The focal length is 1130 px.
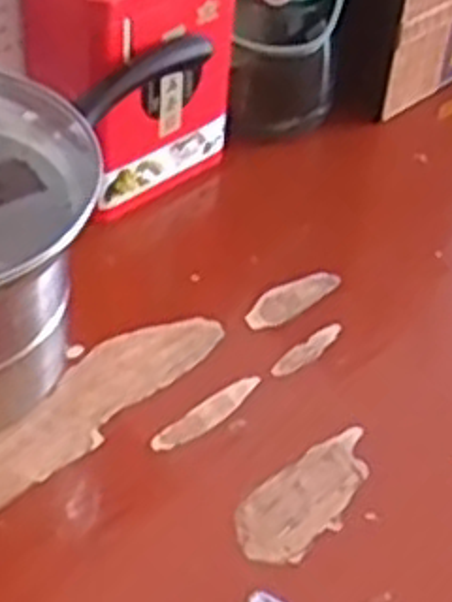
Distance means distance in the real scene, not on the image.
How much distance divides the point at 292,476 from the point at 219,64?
0.324m

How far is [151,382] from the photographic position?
2.516 feet

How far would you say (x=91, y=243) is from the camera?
875mm

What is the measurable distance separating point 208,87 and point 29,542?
1.206 feet

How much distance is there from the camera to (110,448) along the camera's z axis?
727 mm

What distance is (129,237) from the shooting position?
2.885ft

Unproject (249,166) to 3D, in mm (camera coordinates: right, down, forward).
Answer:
(20, -114, 952)

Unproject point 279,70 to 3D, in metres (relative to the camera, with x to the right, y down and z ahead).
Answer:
(0.045, -0.192, 0.931)

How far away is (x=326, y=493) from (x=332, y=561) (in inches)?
1.81

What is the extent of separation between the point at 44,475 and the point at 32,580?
0.228 feet

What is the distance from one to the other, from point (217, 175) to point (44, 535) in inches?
14.63

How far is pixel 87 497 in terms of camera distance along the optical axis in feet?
2.291

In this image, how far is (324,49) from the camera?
36.66 inches

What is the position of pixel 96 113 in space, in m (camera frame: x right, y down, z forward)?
(-0.093, -0.135, 0.810)

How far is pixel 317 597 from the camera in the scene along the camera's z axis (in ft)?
2.166

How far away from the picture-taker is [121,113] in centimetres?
82.2

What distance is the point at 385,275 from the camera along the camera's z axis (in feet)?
2.828

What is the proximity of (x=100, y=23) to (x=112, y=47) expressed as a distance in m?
0.020
